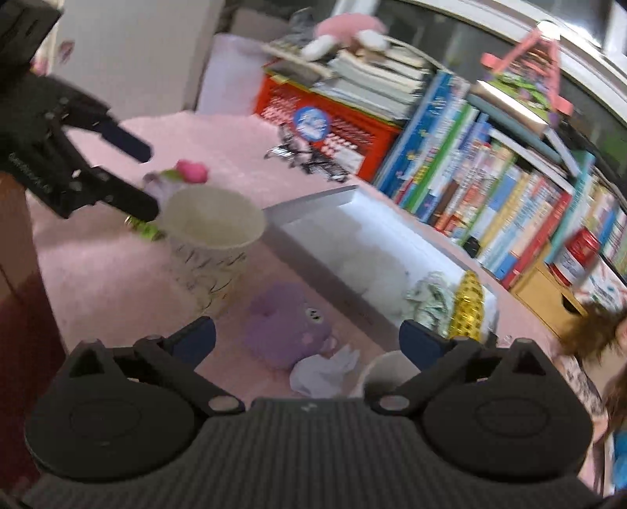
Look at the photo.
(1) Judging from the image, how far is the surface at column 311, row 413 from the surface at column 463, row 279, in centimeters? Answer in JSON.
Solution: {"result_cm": 33.7}
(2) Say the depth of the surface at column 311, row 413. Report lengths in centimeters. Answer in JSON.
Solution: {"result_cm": 5.1}
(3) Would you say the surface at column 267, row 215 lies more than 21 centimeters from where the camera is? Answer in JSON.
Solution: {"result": true}
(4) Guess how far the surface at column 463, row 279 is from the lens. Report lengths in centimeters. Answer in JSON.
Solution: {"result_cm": 32.8}
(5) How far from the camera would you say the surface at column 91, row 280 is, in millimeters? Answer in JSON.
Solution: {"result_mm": 211}
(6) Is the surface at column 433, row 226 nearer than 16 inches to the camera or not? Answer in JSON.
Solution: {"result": false}
